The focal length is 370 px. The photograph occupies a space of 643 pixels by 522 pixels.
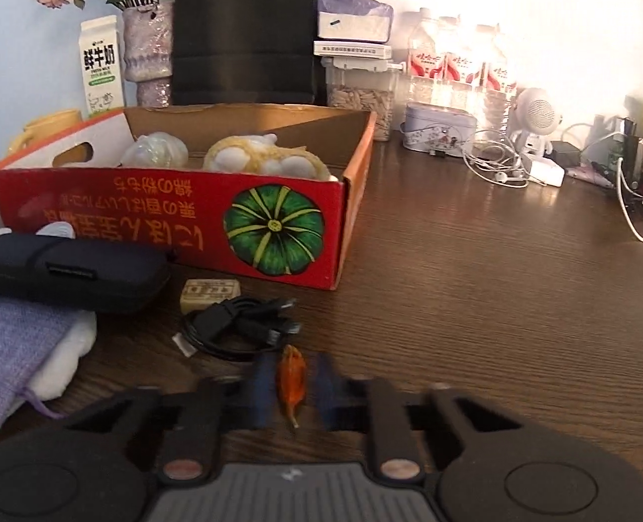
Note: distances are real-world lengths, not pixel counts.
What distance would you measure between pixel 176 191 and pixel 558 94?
25.71 inches

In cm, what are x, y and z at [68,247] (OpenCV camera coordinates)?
(-14.1, -0.9, 17.3)

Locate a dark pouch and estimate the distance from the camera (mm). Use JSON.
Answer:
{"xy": [58, 270], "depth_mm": 153}

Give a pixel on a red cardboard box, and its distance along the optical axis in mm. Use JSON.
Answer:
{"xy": [173, 233], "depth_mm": 222}

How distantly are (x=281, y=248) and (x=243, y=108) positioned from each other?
0.256 meters

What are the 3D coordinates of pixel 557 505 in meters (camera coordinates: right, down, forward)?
(0.038, 0.037, 0.040)

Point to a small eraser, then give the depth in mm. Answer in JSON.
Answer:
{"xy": [209, 293], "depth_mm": 197}

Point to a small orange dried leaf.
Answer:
[290, 385]

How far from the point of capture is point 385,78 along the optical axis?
0.486 meters

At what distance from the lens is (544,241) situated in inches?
12.12

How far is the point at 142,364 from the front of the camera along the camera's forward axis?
16.7 cm

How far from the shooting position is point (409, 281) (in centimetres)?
24.1

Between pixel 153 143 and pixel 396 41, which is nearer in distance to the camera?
pixel 153 143

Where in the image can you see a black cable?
(242, 327)

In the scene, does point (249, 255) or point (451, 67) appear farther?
point (451, 67)

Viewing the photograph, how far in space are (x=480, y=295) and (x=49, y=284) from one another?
0.845ft

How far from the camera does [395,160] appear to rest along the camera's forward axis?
18.11 inches

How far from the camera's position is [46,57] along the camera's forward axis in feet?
2.240

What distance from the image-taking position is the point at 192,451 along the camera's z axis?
0.058 meters

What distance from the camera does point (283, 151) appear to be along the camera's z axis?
0.283 meters

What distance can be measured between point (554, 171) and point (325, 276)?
42.7cm

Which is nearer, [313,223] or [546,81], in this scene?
[313,223]
